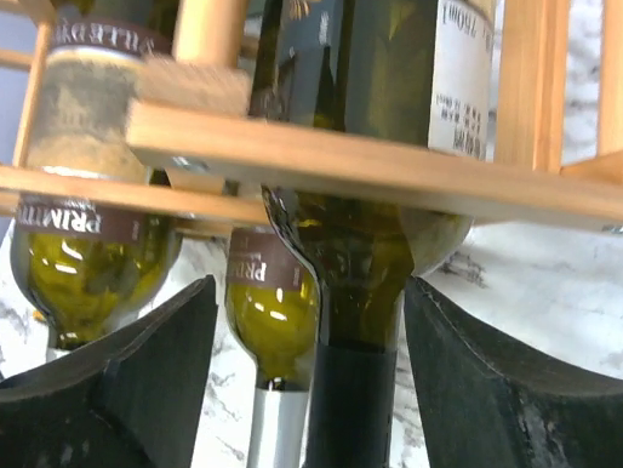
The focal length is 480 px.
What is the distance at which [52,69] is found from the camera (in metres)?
0.223

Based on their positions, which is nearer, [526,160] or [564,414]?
[564,414]

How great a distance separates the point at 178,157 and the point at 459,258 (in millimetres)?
233

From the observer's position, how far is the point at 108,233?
0.209 meters

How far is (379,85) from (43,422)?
0.106 meters

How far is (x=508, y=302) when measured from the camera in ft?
0.896

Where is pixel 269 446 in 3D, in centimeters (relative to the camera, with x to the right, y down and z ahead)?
(-2.0, 10.3, 23.0)

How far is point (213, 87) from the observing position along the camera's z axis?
0.304ft

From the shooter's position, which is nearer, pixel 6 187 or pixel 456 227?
pixel 456 227

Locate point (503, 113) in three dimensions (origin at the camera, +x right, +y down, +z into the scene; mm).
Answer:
(58, -36, 140)

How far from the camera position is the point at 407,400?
298mm

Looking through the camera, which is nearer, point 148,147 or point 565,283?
point 148,147

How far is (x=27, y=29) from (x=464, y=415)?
0.657m

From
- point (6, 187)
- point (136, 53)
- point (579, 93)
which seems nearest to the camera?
point (6, 187)

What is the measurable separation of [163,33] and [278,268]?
0.411 ft

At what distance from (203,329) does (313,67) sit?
8.1cm

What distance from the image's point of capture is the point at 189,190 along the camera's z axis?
18.9cm

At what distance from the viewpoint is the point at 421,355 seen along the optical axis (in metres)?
0.125

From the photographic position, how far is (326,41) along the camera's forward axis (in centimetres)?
13.3

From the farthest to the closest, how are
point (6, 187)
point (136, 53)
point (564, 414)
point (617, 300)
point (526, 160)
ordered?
point (617, 300), point (136, 53), point (6, 187), point (526, 160), point (564, 414)

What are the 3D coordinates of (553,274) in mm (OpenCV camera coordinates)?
(136, 23, 262)

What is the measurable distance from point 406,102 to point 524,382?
0.268 feet

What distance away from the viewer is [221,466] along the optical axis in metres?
0.373
